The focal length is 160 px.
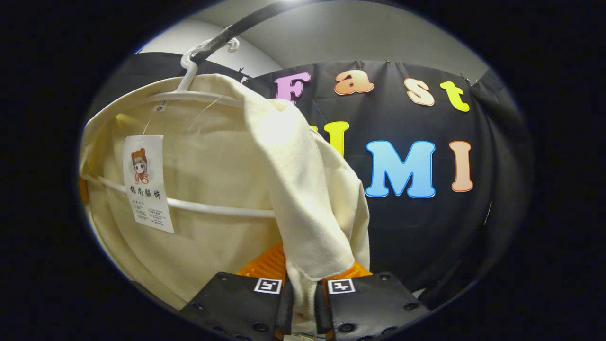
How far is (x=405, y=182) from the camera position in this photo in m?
0.530

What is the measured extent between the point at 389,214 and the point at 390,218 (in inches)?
0.94

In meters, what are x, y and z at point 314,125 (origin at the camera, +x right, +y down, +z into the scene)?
(0.047, -0.266, 0.693)

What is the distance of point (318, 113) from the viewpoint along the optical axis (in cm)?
68.9

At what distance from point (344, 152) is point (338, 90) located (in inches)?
15.30

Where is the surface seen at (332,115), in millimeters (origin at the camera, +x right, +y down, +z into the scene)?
(131, -314, 663)

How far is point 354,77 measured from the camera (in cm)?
62.9

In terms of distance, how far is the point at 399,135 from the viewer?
547 millimetres

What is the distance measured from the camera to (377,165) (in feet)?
1.902

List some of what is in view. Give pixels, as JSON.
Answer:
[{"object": "cream garment", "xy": [213, 189]}, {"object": "white hanger", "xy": [189, 71]}]

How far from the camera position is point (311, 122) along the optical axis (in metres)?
0.697

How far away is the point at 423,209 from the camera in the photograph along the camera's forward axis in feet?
1.623

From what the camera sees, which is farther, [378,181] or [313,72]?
[313,72]

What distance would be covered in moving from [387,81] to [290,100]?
562mm

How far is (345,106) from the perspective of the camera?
2.106 feet

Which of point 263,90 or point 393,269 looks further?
point 263,90

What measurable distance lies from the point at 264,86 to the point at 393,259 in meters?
1.372

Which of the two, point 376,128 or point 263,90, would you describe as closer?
point 376,128
